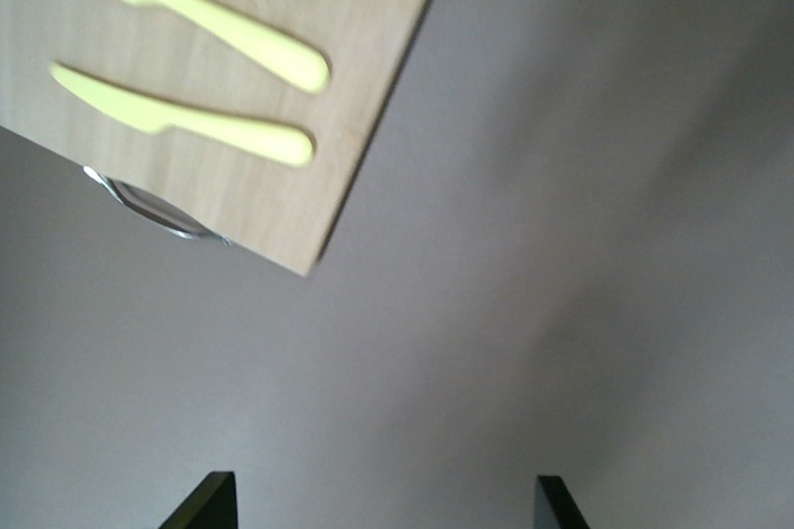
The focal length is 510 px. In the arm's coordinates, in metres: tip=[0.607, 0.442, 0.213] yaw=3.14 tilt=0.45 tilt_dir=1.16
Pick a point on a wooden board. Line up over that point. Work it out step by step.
Wooden board: pixel (276, 209)
Going straight down, the gripper lands at: (462, 230)
Offset right in the picture: about -0.126 m
Offset up in the picture: about 0.016 m
Picture right, in the arm's axes = (cos(yaw), sin(yaw)) = (cos(3.14), sin(3.14)) = (-1.000, 0.002)
Picture up, in the arm's axes = (-sin(yaw), cos(yaw)) = (-0.002, -1.000)
Move = offset right * picture right + offset up * picture up = -0.126 * (-1.000, 0.002) + 0.016 * (-0.002, -1.000) = (0.126, -0.016) m
Goal = tip + move = (0.607, 0.442) + (0.126, -0.016) = (0.733, 0.426) m
Length of the move = sqrt(0.126^2 + (-0.016)^2) = 0.127 m
Lined up before moving (within 0.02 m)? 0.127 >= 0.02, so no
